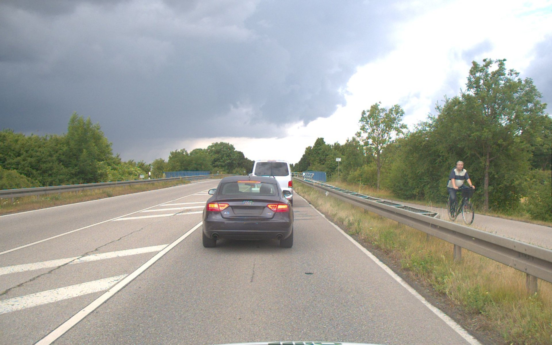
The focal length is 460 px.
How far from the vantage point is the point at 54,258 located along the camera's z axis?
7939 millimetres

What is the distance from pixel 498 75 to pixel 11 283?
1859cm

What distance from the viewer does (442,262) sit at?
688 centimetres

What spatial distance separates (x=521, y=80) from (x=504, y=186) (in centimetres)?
415

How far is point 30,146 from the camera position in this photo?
29.5 meters

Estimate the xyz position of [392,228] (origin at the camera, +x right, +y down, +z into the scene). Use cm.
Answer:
(256, 129, 1062)

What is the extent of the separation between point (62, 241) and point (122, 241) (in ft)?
4.39

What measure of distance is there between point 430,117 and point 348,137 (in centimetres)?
2642

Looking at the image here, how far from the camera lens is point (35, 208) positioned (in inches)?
690

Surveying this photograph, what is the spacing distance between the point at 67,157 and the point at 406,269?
99.0 feet

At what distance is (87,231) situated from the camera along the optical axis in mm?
11465

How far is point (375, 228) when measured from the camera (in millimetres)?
10687

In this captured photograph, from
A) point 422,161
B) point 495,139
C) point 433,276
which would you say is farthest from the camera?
point 422,161

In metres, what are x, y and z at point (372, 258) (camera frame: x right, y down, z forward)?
(1.66, 1.52, 8.39)

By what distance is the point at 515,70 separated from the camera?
19.6 metres

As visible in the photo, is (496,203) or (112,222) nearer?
(112,222)

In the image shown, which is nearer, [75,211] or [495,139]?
[75,211]

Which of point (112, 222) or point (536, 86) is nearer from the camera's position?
point (112, 222)

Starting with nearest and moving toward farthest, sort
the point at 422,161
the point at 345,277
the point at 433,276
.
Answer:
the point at 433,276 < the point at 345,277 < the point at 422,161

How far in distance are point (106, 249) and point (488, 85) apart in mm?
15512

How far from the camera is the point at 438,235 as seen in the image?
24.9 ft

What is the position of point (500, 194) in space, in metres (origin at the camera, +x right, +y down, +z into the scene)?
(9.42, 1.01, 19.87)

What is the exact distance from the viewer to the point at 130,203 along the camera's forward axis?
21582 millimetres
